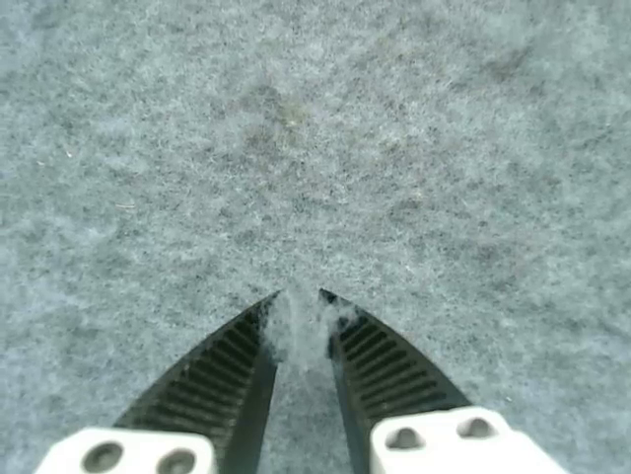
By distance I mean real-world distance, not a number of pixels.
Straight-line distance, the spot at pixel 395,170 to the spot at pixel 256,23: 7 cm.
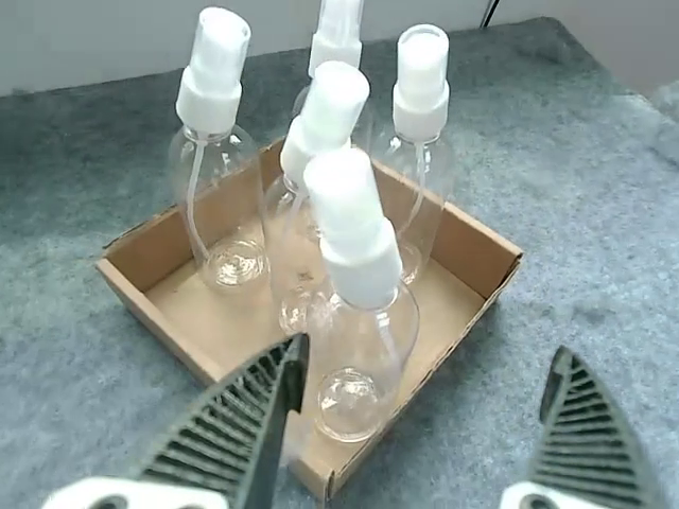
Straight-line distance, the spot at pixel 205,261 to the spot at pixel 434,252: 13 cm.
